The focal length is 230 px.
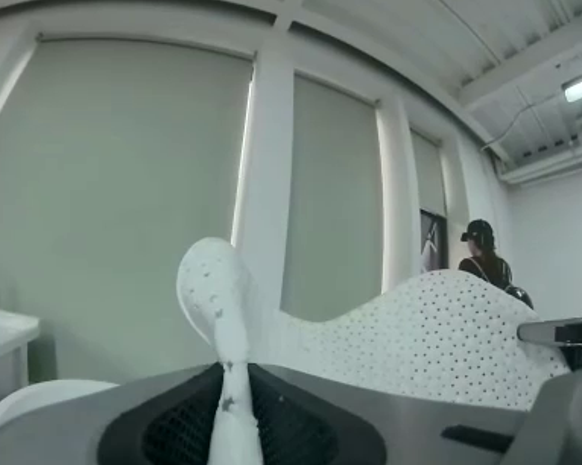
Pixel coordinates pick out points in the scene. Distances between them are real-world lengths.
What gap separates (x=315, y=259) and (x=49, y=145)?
5.179 ft

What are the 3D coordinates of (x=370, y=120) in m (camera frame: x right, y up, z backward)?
(0.628, 0.852, -1.721)

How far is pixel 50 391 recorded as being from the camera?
0.365m

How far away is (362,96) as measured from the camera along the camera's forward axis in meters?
1.716

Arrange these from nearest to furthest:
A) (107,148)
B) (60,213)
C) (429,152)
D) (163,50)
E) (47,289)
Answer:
(47,289), (60,213), (107,148), (163,50), (429,152)

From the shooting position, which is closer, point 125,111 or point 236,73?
point 125,111

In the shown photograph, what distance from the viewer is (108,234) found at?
824 mm

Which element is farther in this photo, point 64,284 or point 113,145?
point 113,145

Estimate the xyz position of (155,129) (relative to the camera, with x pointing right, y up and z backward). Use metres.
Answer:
(-0.666, 0.552, -1.002)

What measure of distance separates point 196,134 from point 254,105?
353 mm

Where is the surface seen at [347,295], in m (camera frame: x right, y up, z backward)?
(0.344, -0.370, -1.364)

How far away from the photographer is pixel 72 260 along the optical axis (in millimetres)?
726

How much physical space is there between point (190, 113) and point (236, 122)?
256 mm

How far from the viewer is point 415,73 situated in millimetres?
1584

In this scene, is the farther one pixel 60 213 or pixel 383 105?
pixel 383 105

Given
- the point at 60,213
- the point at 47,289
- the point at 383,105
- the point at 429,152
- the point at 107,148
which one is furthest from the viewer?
the point at 429,152

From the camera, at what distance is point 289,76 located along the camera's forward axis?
132.3 centimetres

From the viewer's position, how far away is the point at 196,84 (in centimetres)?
114.7

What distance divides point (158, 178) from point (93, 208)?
0.349 m

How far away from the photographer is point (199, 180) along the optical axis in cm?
105.9

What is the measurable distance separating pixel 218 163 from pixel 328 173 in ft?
2.234

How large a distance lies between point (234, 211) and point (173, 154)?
430 millimetres

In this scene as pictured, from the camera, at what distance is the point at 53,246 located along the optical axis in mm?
692
